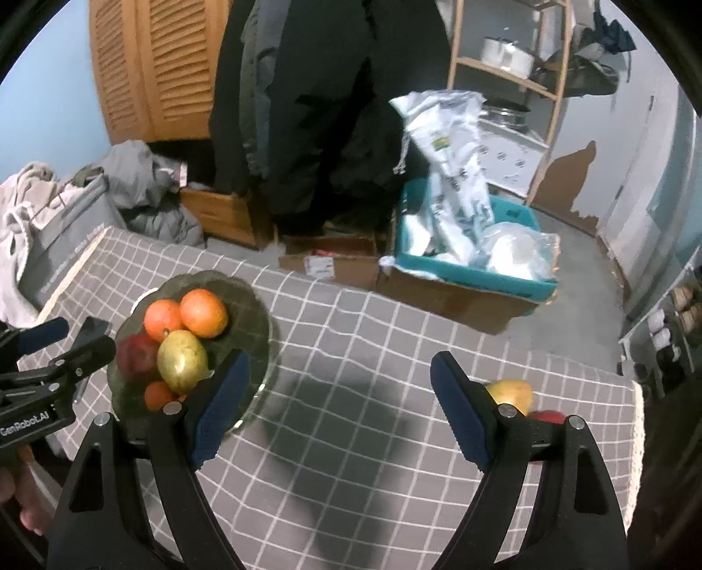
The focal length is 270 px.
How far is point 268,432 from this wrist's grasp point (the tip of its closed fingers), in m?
0.179

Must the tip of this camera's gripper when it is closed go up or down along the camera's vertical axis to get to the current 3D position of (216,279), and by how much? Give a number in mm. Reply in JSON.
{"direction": "up", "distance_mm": 44}

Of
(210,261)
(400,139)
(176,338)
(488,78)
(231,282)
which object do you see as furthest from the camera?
(488,78)

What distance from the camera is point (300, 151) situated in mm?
480

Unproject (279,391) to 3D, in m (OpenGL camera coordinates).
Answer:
(-0.066, -0.119, -0.277)

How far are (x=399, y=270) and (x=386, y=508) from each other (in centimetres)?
39.1

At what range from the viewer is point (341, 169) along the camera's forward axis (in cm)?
58.8

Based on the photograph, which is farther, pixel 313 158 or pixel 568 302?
pixel 568 302

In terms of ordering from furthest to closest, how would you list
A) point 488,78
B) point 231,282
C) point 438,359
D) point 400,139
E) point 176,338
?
point 488,78, point 400,139, point 231,282, point 176,338, point 438,359

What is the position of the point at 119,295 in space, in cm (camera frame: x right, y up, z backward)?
(-39.8, -2.1, -37.1)

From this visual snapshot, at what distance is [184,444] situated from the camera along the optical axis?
5.7cm

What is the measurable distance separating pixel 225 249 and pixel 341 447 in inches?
34.39

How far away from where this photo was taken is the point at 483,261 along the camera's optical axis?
48.0 centimetres

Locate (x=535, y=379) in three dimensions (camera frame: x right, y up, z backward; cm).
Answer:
(27.1, -13.3, -28.4)

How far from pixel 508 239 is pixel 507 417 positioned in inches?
19.81

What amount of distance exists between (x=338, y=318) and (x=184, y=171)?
0.891m

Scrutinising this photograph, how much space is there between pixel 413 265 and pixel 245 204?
22.28 inches

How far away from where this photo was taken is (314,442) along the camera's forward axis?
0.242 meters

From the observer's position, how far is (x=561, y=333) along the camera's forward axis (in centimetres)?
75.3

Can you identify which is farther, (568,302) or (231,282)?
(568,302)

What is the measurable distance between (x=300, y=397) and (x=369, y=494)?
0.133 meters

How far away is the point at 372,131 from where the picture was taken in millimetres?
490

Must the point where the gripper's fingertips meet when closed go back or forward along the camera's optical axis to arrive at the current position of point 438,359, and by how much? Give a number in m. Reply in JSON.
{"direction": "back", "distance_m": 0.028}

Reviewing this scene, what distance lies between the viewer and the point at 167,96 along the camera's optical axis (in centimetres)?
54.1

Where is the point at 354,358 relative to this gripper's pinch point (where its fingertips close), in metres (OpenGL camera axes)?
(0.016, -0.049, -0.175)

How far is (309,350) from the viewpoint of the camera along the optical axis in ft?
1.014

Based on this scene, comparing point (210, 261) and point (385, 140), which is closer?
point (210, 261)
